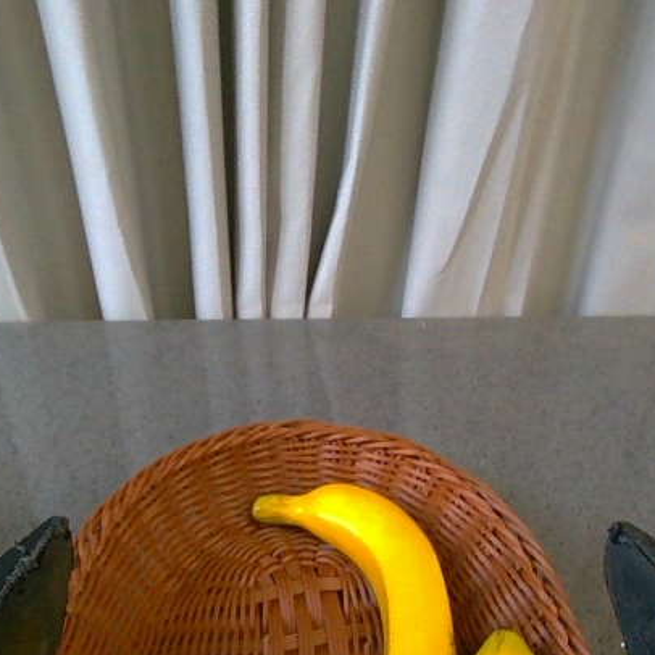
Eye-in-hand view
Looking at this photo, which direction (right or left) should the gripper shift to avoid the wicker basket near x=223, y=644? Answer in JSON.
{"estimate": "right"}
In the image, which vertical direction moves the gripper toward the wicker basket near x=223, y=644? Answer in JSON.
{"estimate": "down"}
